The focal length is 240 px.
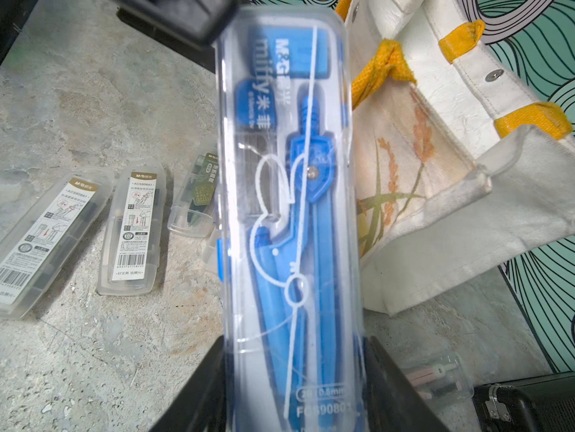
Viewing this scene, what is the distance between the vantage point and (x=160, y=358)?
8.64 inches

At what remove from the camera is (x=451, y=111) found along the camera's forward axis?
0.233 metres

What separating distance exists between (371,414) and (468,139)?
0.220 m

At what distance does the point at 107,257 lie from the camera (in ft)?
0.764

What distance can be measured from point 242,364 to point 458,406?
34.5 cm

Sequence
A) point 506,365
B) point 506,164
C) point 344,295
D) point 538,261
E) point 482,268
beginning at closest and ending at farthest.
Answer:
point 344,295
point 506,164
point 482,268
point 506,365
point 538,261

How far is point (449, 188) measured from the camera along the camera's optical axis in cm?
11.6

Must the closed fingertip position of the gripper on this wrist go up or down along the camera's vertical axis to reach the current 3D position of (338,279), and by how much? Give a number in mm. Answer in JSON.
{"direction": "up", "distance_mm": 28}

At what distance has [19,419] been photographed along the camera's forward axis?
0.583 ft

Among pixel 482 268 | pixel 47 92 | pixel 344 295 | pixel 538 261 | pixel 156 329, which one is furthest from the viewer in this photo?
pixel 538 261

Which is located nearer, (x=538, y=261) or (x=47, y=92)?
(x=47, y=92)

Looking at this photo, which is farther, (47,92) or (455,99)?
(47,92)

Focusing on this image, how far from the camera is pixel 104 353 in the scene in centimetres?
20.8

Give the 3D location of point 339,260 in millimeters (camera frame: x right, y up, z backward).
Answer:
(20, -16, -92)

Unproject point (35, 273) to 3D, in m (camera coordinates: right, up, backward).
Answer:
(-0.219, -0.046, -0.214)

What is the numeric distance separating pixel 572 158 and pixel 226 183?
0.593ft

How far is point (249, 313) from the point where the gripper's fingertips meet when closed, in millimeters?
24

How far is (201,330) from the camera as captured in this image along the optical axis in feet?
0.786

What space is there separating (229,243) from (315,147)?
47 mm

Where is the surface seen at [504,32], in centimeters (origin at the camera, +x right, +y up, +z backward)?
(41.3, 32.5, -44.7)

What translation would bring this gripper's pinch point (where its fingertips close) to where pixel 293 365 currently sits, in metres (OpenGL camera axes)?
(0.000, -0.001, 0.007)

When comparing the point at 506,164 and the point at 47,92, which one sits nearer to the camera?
the point at 506,164

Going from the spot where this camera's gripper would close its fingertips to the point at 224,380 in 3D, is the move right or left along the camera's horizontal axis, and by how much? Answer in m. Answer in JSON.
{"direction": "left", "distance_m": 0.024}

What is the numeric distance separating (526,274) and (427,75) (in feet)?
1.226

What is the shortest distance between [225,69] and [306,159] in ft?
0.146

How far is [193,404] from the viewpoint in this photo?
0.214 ft

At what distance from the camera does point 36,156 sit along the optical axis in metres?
0.260
